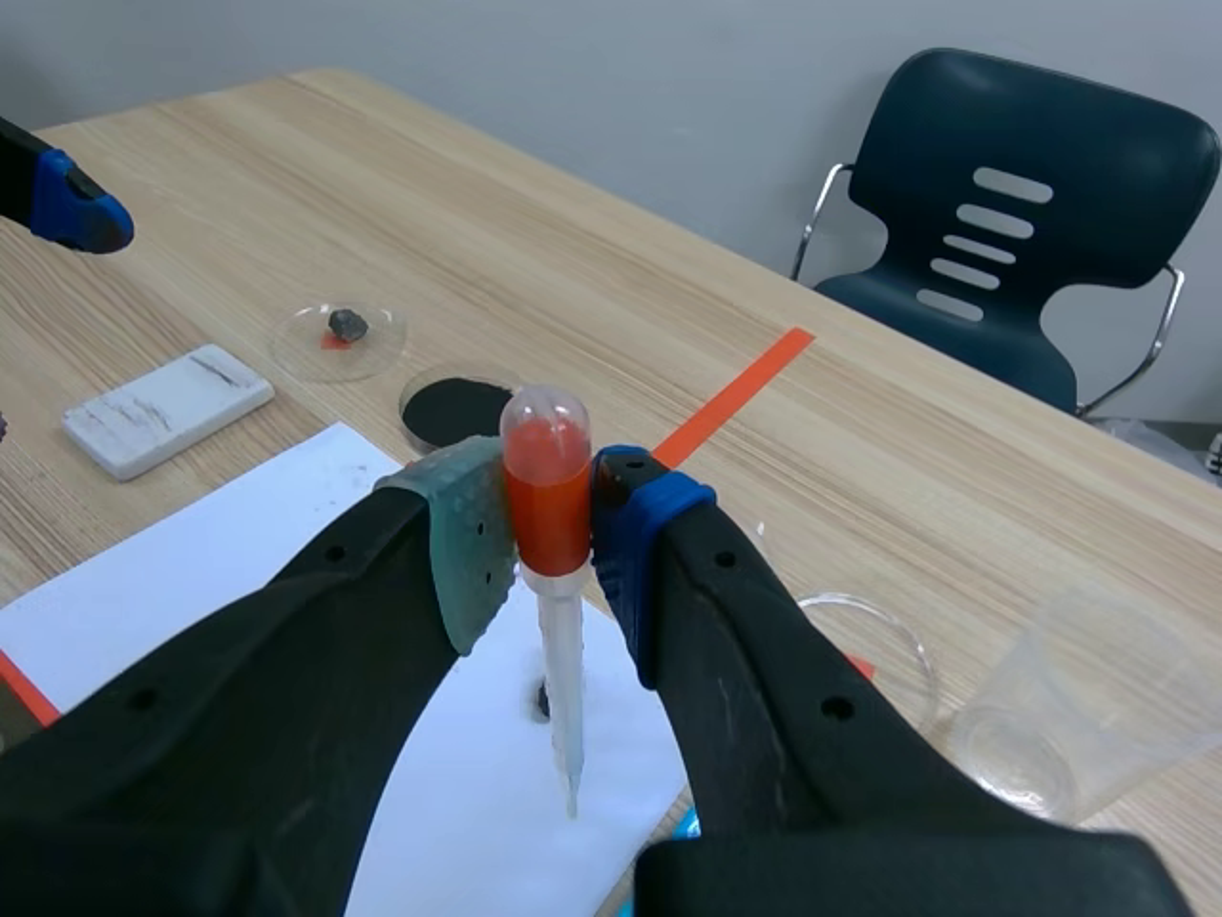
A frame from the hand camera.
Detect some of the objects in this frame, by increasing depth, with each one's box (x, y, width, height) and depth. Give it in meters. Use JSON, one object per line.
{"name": "white paper sheet", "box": [0, 426, 685, 491], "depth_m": 0.321}
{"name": "red tape strip", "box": [0, 651, 59, 75], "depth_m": 0.335}
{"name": "clear plastic cup", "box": [949, 592, 273, 231], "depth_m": 0.347}
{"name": "clear petri dish", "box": [798, 592, 143, 145], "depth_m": 0.403}
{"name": "white marble eraser block", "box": [63, 344, 210, 137], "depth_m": 0.434}
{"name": "black powder dish", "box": [399, 376, 113, 79], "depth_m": 0.490}
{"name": "clear petri dish", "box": [269, 302, 138, 80], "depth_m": 0.522}
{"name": "dark gray stone", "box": [328, 308, 41, 36], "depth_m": 0.522}
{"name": "red tape strip", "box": [653, 329, 162, 139], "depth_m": 0.537}
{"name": "dark blue chair", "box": [790, 50, 430, 365], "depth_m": 1.081}

